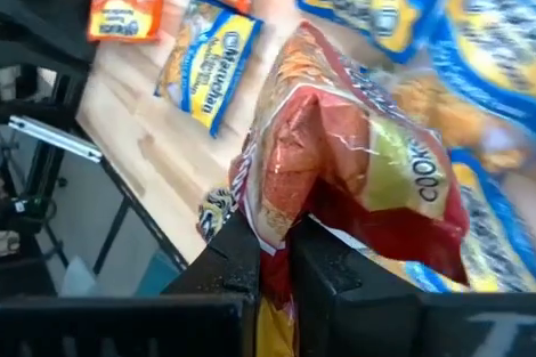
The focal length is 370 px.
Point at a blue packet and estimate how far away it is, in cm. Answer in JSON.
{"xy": [202, 70], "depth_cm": 41.9}
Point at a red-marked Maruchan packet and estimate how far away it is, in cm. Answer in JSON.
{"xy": [126, 6], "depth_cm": 52.0}
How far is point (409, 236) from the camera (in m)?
0.09
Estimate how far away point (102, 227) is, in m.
2.03
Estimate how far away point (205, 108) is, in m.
0.43
